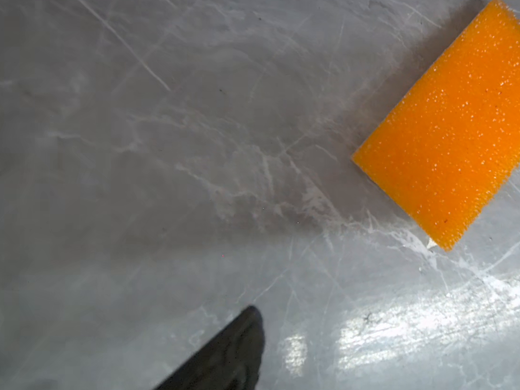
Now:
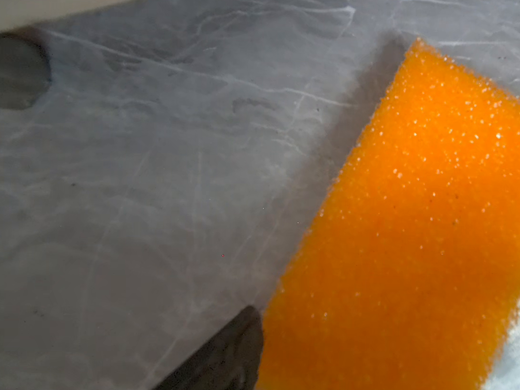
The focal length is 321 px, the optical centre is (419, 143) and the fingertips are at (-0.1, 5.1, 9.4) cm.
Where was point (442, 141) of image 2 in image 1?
[498, 60]
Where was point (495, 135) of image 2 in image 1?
out of view
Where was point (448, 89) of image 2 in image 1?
[508, 31]
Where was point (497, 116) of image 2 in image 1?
out of view
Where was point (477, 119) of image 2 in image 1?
out of view
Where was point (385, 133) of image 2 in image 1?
[468, 44]
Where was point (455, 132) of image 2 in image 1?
[506, 57]
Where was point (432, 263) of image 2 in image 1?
[476, 123]
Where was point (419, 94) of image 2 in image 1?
[492, 28]
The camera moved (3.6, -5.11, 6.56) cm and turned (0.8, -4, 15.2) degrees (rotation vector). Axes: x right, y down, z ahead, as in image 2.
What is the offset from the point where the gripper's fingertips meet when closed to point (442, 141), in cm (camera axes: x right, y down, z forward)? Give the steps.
Same point in image 1: (498, 60)
Lens distortion: small
With the camera's turn undone = (498, 60) rotated by (-0.8, 4, -15.2) degrees = (497, 42)
Disparity in y = 42 - 141 = -99 px
Pixels from centre = 42 - 143 = -101 px
Depth = (focal length × move down - pixels from centre × move ahead) / disparity = (321 × (-5.11) - (-101) × 6.56) / (-99) = (-1640.31 - (-662.56)) / (-99) = -977.75 / (-99) = 9.9 cm
Right of the camera = (x - centre x) × depth / focal length = (442 - 419) × 9.9 / 321 = 0.7 cm
Down from the camera = (y - centre y) × depth / focal length = (141 - 143) × 9.9 / 321 = -0.1 cm
Offset = (right, down, depth) - fingertips = (0.7, -0.1, 9.9) - (-0.1, 5.1, 9.4) = (0.8, -5.2, 0.5) cm
Would closing now pinch that exact spot? no
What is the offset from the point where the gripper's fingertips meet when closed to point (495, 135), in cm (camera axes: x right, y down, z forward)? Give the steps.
Same point in image 1: out of view, so can't triangulate
Depth by eye ≈ 10.7 cm
Right of the camera = (x - centre x) × depth / focal length = (495 - 419) × 10.7 / 321 = 2.5 cm
Down from the camera = (y - centre y) × depth / focal length = (135 - 143) × 10.7 / 321 = -0.3 cm
Offset = (right, down, depth) - fingertips = (2.5, -0.3, 10.7) - (-0.1, 5.1, 9.4) = (2.6, -5.4, 1.3) cm
Would closing now pinch that exact spot? no
